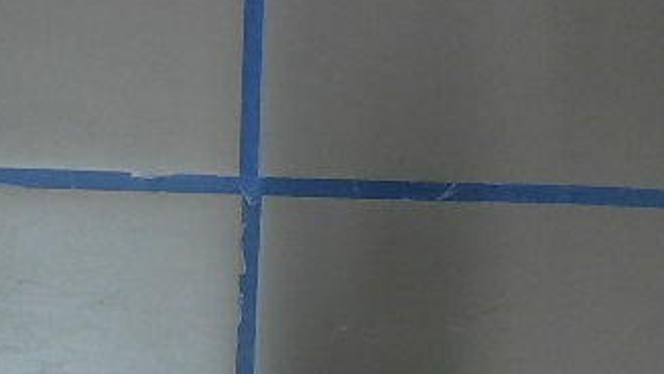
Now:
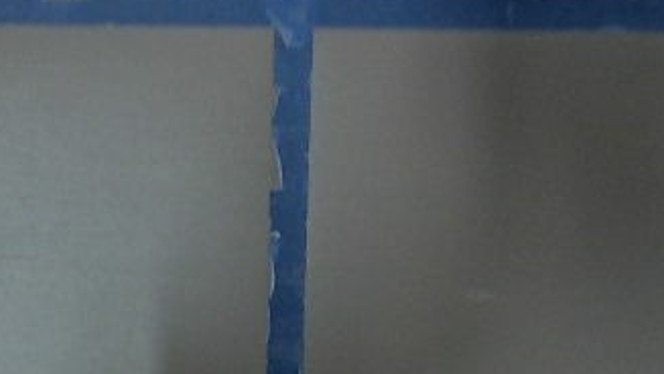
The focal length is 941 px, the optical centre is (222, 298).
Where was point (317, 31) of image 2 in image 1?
[264, 197]
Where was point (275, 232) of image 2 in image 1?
[241, 294]
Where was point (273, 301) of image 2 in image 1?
[240, 328]
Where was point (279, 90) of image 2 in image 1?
[244, 224]
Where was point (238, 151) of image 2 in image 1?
[224, 253]
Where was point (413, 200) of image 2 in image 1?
[309, 278]
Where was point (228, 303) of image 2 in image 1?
[218, 327]
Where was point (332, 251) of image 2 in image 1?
[269, 302]
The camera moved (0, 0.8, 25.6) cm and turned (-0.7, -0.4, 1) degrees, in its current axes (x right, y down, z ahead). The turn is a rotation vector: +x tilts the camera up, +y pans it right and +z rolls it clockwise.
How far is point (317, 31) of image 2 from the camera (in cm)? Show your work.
In image 1: (264, 197)
Lens distortion: small
Corrected for the turn = (264, 197) rotated by (0.7, 0.4, -1) degrees = (269, 185)
Shift in y = 185 − 31 = 154 px
Pixels from centre = 185 − 298 = -113 px
Depth = (focal length × move down − pixels from centre × move ahead) ÷ shift = (941 × 0.8 − (-113) × 25.6) ÷ 154 = (752.8 − (-2892.8)) ÷ 154 = 3645.6 ÷ 154 = 23.7 cm
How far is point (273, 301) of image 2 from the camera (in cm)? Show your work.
In image 1: (240, 328)
Lens distortion: small
Corrected for the turn = (240, 328) rotated by (0.7, 0.4, -1) degrees = (247, 316)
Shift in x = 247 − 273 = -26 px
Pixels from centre = 247 − 222 = 25 px
Depth = (focal length × move right − pixels from centre × move ahead) ÷ shift = (941 × 0 − 25 × 25.6) ÷ (-26) = (0 − 640) ÷ (-26) = -640 ÷ (-26) = 24.6 cm
